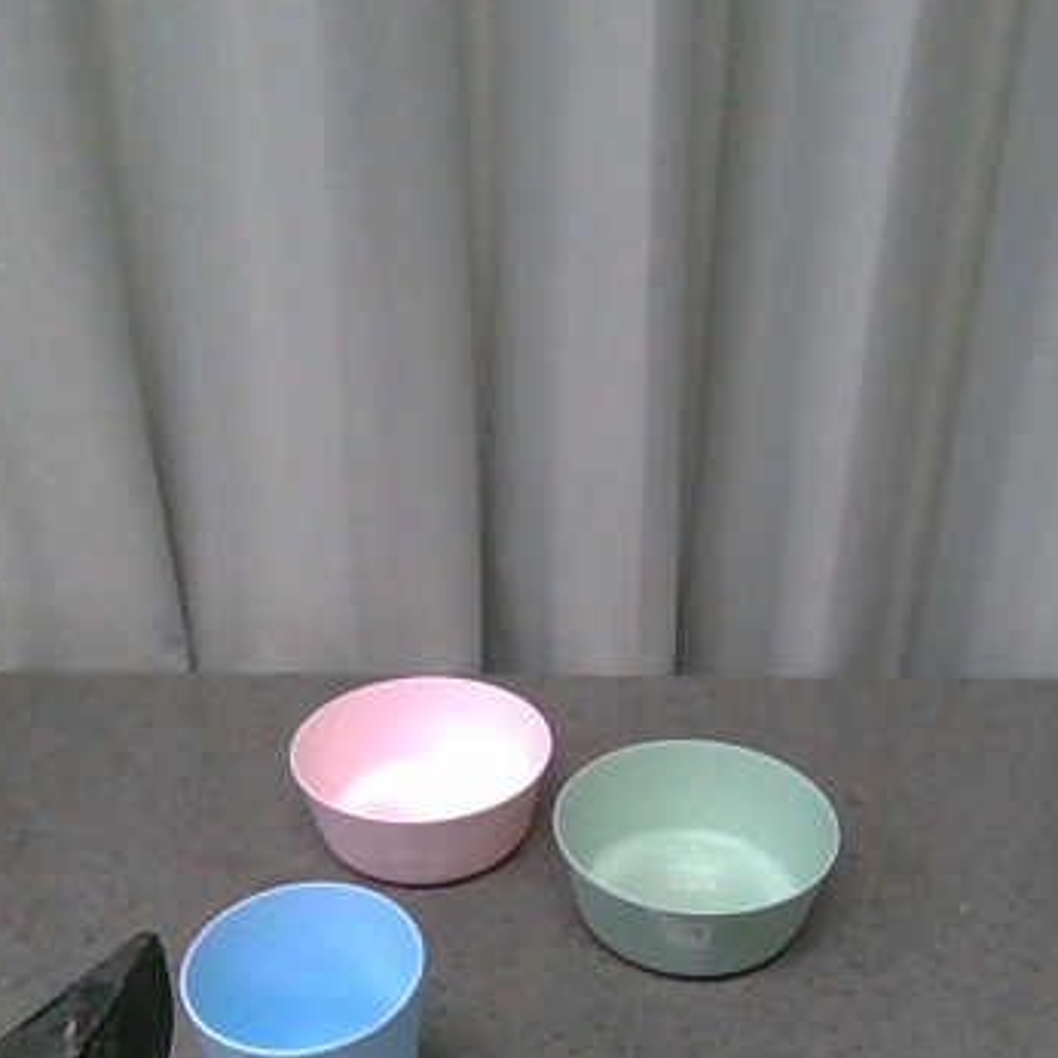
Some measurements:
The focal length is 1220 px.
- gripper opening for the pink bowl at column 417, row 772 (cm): 11.4
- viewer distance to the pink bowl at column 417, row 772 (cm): 61.6
